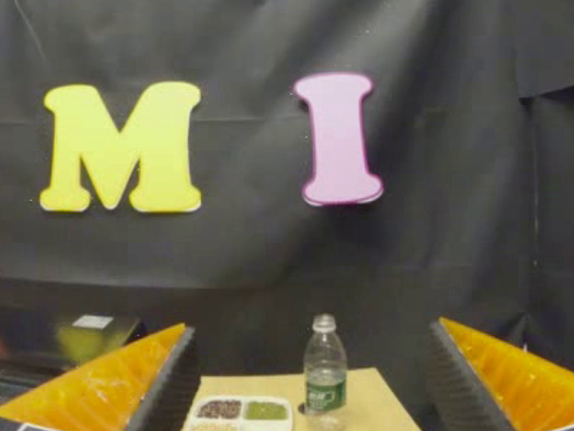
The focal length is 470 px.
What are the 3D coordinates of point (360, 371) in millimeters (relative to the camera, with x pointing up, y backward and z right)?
(-351, -854, 141)

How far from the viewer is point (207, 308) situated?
888 millimetres

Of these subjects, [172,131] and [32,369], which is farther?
[172,131]

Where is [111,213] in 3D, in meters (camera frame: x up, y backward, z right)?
(-0.003, -0.858, -0.343)

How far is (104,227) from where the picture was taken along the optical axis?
0.859 meters

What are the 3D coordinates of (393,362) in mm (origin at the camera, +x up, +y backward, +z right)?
(-362, -922, 223)

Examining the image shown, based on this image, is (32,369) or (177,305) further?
(177,305)

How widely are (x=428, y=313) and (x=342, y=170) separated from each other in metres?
0.386

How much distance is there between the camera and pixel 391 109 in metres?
0.861

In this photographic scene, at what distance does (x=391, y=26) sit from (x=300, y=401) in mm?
825

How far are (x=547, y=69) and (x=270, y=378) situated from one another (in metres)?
0.867

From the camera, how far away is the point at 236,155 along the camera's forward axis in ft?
2.845

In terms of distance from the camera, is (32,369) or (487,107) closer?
(32,369)

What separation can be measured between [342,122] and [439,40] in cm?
29.7

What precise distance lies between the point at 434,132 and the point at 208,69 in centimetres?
47.5

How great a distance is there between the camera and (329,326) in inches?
24.70

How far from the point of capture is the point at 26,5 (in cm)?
79.9

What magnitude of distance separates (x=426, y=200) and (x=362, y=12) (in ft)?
1.506

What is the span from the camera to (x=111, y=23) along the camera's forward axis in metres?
0.824

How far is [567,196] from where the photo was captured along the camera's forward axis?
2.525ft

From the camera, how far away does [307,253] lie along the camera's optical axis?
35.06 inches
